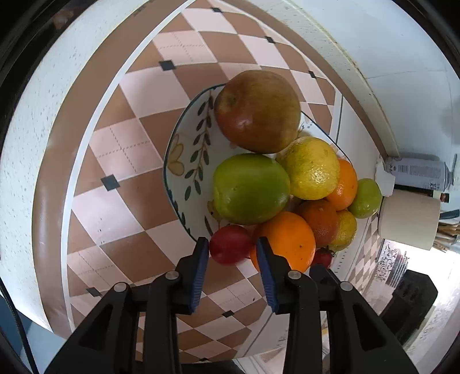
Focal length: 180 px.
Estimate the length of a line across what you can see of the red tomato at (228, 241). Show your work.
True size ~ 2.9 cm
Endpoints: (221, 227), (239, 262)
Size in pixels = sqrt((239 - 221)**2 + (262 - 227)**2) = 39 px
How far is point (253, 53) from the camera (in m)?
0.16
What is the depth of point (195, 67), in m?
0.14
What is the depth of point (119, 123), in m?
0.12
